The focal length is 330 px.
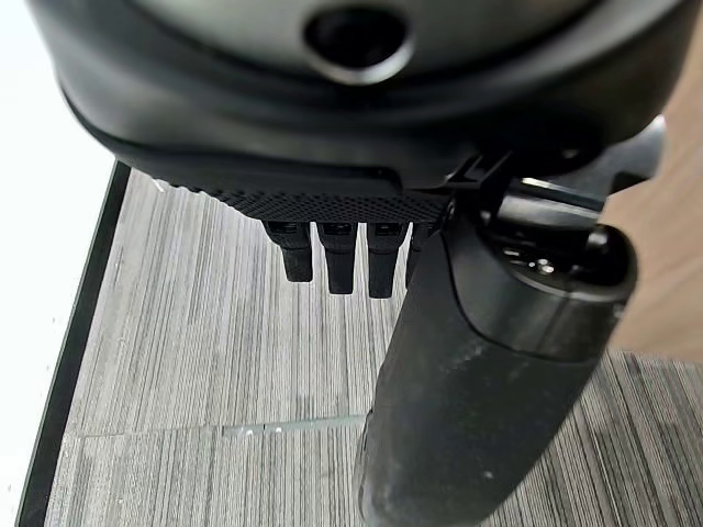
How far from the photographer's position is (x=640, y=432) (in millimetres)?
506

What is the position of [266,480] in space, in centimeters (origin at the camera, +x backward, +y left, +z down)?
(-55.1, 16.6, 33.4)

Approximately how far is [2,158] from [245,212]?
0.860 m

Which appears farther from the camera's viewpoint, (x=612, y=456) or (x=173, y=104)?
(x=612, y=456)

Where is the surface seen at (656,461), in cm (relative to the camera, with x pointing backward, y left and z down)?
(-48.7, -42.4, 27.1)

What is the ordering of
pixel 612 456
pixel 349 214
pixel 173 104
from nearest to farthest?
pixel 173 104 → pixel 349 214 → pixel 612 456

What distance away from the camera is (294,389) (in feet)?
2.001

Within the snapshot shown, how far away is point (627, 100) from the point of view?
0.047m

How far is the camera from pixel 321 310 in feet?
2.197

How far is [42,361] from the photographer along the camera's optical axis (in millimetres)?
643

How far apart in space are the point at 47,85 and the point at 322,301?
2.519 feet

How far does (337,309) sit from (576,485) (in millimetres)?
472

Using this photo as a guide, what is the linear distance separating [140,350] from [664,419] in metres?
0.930

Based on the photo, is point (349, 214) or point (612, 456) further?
point (612, 456)

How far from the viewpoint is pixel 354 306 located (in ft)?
2.175

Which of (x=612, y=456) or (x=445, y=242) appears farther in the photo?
(x=612, y=456)

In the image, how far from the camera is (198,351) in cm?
66.3

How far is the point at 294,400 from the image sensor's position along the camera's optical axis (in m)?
0.601

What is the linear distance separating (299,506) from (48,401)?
0.527 metres

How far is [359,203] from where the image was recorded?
0.078 m

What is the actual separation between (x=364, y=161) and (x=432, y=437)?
0.183ft

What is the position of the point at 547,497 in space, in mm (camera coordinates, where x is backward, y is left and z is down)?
(-491, -264, 324)

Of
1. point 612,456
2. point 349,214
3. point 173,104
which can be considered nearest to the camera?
point 173,104
